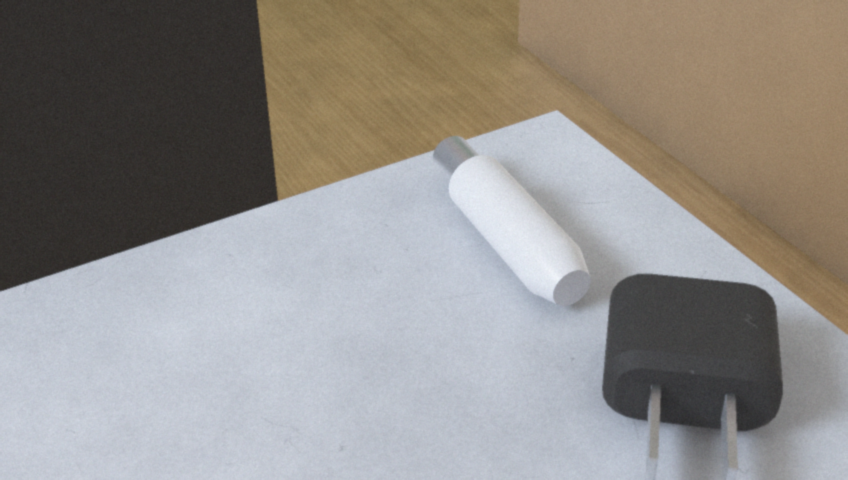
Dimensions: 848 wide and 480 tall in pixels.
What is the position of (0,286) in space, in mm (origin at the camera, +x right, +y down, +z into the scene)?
(-187, 21, 527)

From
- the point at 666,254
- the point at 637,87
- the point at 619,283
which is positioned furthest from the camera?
the point at 637,87

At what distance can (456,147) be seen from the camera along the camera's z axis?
27.1 cm

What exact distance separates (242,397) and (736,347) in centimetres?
9.1

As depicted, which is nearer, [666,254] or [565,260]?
[565,260]

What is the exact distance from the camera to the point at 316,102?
1.689 metres

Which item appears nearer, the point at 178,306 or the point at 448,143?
the point at 178,306

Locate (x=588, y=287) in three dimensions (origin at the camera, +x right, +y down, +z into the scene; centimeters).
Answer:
(3.3, 1.0, 24.0)

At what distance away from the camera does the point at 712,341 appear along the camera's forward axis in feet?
0.685

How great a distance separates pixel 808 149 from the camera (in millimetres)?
1334

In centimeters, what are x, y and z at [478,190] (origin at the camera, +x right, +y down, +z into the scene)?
(1.2, -1.1, 25.6)

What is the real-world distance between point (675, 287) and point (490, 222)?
46 millimetres

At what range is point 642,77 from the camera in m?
1.564

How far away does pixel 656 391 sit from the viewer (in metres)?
0.207

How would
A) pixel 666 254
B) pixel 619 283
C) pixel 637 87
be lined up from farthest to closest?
pixel 637 87 → pixel 666 254 → pixel 619 283

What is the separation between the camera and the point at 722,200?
1487mm

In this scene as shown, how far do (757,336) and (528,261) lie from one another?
4.9 centimetres

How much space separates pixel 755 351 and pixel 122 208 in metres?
0.384

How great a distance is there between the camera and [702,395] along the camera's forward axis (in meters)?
0.208

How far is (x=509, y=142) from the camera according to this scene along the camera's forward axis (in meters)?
0.293

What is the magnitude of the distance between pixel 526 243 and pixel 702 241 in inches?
1.75

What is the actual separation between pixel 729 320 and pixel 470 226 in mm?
71
